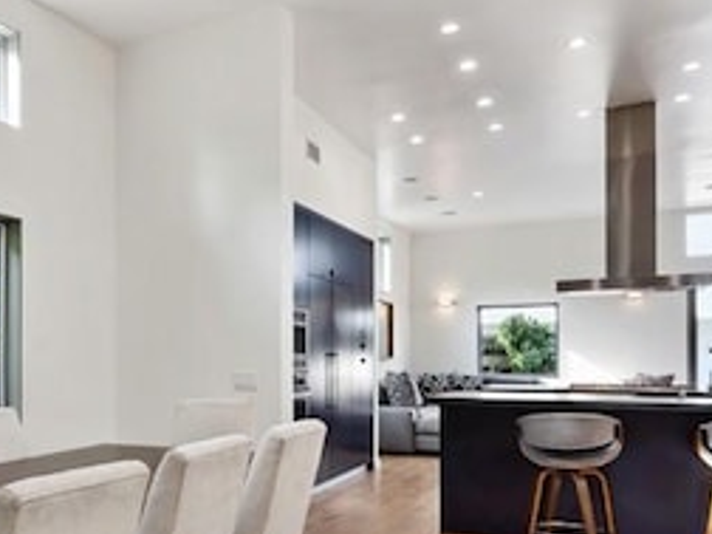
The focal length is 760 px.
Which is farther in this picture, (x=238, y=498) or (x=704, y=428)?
(x=704, y=428)

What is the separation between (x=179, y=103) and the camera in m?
5.19

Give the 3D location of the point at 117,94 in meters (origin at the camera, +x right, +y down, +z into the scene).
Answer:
(-1.71, -1.23, 5.35)

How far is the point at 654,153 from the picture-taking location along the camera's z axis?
705cm

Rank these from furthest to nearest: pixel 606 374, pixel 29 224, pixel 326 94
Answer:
pixel 606 374 > pixel 326 94 > pixel 29 224

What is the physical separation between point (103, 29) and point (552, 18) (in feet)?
9.35

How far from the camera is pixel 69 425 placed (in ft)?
15.0

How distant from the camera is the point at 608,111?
24.2ft

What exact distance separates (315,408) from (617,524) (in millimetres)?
2349

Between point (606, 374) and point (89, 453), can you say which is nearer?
point (89, 453)

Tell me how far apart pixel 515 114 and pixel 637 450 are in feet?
11.3

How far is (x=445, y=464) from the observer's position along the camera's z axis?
5199mm

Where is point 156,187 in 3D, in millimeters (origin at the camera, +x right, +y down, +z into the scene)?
(-1378, -546, 5162)

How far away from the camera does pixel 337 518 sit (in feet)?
18.2

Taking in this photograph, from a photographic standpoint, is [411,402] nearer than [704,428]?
No

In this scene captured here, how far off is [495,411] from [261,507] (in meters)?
3.05

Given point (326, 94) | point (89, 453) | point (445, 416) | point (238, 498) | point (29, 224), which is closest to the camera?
point (238, 498)

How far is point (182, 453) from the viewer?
1687 millimetres

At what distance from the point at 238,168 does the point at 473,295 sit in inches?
321

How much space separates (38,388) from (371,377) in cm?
449

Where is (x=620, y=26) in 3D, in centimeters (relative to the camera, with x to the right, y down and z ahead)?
(154, -147, 571)

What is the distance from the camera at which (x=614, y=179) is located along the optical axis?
697 cm

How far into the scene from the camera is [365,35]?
5.49 metres
